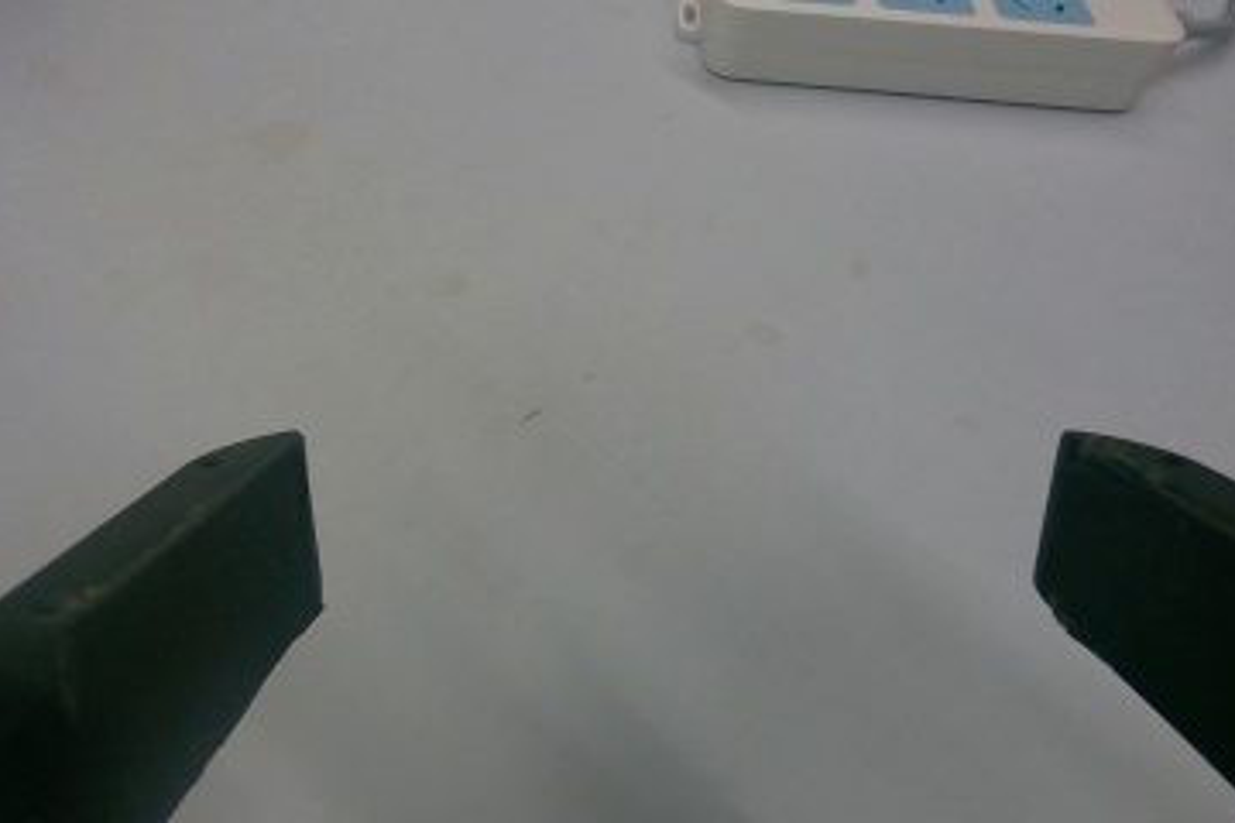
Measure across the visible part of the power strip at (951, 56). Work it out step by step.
Physical size ≈ 16.6 cm
Opposite edges: (701, 56), (1178, 56)
Apparent size = 1178 - 701 = 477 px
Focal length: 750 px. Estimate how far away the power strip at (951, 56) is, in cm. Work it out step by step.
Distance from the camera = focal length · physical size / apparent size = 750 · 16.6 / 477 = 26.1 cm
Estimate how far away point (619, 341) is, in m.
0.206
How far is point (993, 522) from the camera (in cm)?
18.2
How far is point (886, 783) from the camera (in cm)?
14.9
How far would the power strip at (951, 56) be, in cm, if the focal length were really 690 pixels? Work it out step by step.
Distance from the camera = focal length · physical size / apparent size = 690 · 16.6 / 477 = 24.0 cm
